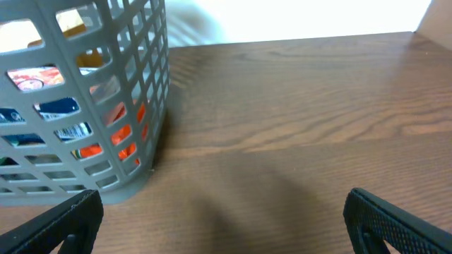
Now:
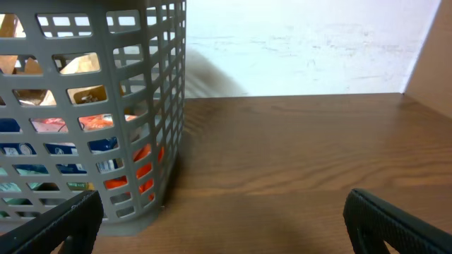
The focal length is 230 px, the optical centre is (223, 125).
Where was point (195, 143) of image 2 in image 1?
[185, 97]
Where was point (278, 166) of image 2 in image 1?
[278, 119]
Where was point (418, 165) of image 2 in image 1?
[429, 111]
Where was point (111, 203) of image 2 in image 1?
[87, 174]
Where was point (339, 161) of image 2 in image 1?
[344, 110]
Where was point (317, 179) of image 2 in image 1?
[321, 131]
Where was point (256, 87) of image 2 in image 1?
[250, 30]
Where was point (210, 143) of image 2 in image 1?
[202, 97]
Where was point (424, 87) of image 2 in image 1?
[440, 22]
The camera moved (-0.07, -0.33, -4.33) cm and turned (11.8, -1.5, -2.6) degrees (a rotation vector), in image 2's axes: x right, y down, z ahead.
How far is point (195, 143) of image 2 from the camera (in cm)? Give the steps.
Same point in image 1: (185, 97)
Lens distortion: small
With the camera's turn undone = (185, 97) rotated by (-11.8, 1.5, 2.6) degrees = (192, 143)
Shift in x = 192 - 195 = -3 px, too small to triangulate
Estimated depth: about 44.1 cm
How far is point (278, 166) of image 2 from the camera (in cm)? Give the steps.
Same point in image 1: (278, 119)
Lens distortion: small
With the camera's turn undone = (278, 119) rotated by (-11.8, 1.5, 2.6) degrees = (285, 170)
Shift in x = 285 - 278 = 7 px, too small to triangulate
Estimated depth: about 38.1 cm
